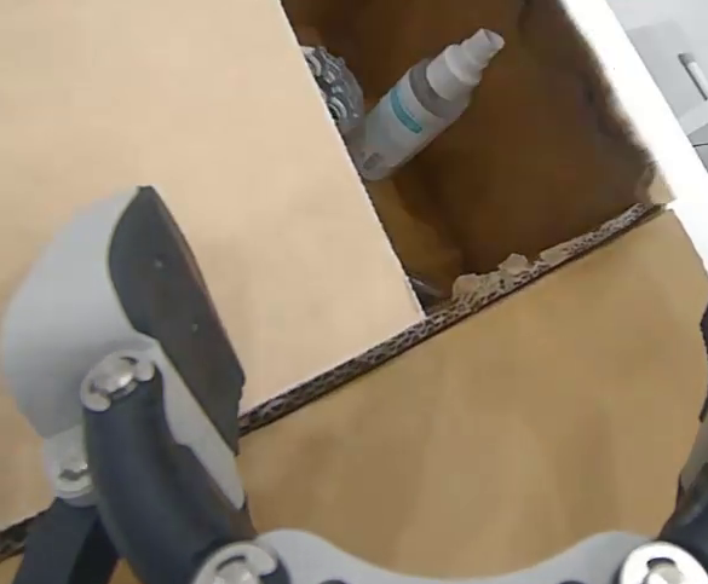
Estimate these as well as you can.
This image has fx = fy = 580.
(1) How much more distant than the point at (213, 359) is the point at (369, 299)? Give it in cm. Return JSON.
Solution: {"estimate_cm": 6.2}
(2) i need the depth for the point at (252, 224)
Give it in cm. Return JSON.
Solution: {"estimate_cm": 15.9}
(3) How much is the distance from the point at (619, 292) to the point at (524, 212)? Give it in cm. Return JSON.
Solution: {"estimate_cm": 14.1}
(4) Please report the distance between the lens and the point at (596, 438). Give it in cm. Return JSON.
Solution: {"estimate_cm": 20.1}
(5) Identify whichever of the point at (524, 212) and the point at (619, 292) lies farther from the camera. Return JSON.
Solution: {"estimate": "point at (524, 212)"}
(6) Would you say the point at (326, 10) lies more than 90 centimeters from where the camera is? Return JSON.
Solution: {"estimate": false}
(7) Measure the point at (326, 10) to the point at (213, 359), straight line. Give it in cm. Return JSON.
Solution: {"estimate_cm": 34.0}
